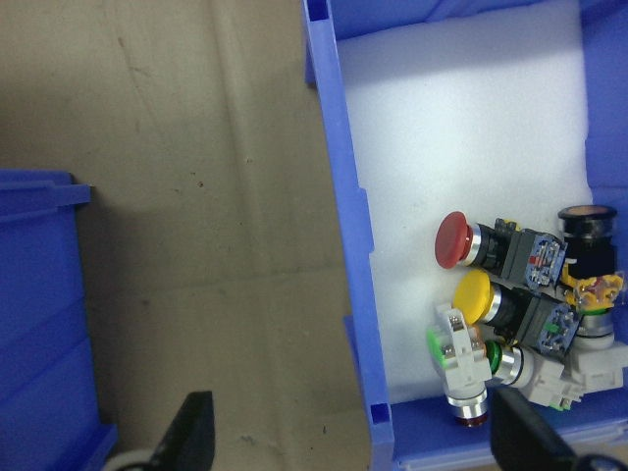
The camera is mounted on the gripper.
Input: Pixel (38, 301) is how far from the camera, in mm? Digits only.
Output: 279
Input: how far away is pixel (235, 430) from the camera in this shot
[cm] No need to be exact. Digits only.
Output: 36
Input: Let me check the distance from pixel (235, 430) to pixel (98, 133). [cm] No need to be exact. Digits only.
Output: 25
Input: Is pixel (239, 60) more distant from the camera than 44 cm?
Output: No
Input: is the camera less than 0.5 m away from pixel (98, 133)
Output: Yes
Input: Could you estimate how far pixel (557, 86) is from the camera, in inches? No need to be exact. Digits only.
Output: 13
